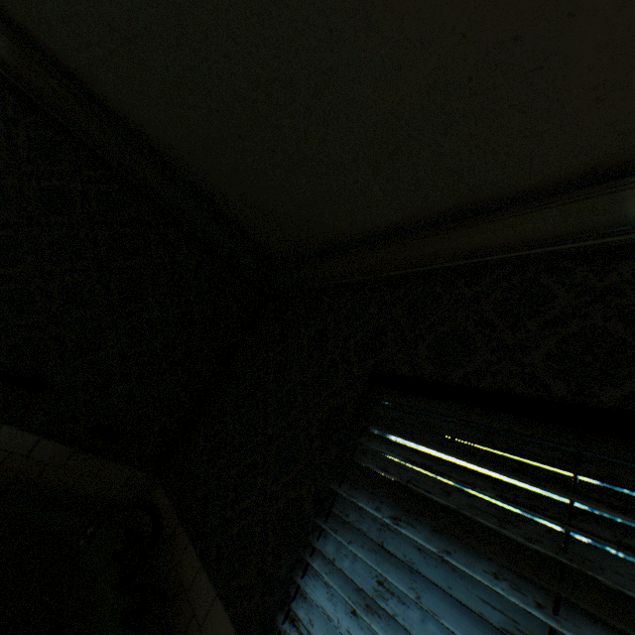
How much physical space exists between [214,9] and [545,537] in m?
2.18

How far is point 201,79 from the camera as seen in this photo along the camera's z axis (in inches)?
64.1

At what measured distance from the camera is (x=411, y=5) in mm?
1021

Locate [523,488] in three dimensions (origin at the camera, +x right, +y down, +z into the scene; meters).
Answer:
(0.63, 0.52, 0.97)

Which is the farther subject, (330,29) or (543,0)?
(330,29)

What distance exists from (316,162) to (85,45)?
1458 millimetres

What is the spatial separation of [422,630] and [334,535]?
41cm

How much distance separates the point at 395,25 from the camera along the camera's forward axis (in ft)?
3.55

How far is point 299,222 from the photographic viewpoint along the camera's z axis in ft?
7.52

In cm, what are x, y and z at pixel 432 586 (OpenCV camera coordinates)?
(35, 83, 97)

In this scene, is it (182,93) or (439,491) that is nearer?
(439,491)

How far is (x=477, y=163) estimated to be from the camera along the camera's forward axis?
1.35 meters

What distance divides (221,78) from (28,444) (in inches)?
97.4

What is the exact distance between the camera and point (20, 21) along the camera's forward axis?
185 centimetres

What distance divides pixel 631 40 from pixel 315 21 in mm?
985

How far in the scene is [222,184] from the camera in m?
2.31

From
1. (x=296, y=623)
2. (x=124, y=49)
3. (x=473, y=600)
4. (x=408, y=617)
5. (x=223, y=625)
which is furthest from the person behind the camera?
(x=124, y=49)

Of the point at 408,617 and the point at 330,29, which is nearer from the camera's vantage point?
the point at 408,617

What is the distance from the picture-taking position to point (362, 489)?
1.31 metres

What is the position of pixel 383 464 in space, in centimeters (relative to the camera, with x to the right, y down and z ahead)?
(27, 61, 131)

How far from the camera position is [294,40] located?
127 centimetres

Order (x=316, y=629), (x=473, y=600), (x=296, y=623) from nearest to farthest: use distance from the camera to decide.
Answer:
(x=473, y=600) → (x=316, y=629) → (x=296, y=623)

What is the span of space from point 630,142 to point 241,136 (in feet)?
5.69
